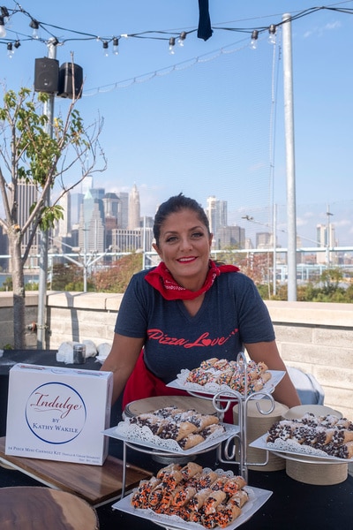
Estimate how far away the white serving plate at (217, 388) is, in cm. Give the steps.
Edges: (171, 382), (278, 383)
Actual size ~ 24.7 cm
Apparent size = sqrt((278 - 171)**2 + (383 - 382)**2) = 107 px
Focal length ~ 500 px
Distance from the camera = focal length * actual size / apparent size = 500 * 24.7 / 107 = 115.4 cm
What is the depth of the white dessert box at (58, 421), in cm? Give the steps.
Edges: (6, 414), (110, 414)
Actual size ~ 25.4 cm
Apparent size = 110 - 6 = 104 px
Distance from the camera = focal length * actual size / apparent size = 500 * 25.4 / 104 = 122.1 cm
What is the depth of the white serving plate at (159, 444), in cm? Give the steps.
Edges: (103, 431), (233, 436)
Actual size ~ 26.3 cm
Apparent size = sqrt((233 - 103)**2 + (436 - 431)**2) = 130 px
Distance from the camera = focal length * actual size / apparent size = 500 * 26.3 / 130 = 101.2 cm
